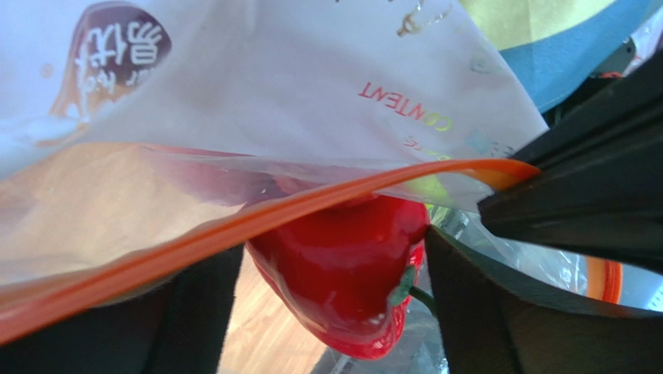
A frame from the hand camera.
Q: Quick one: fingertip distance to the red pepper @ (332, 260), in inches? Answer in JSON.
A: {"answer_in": 1.0}
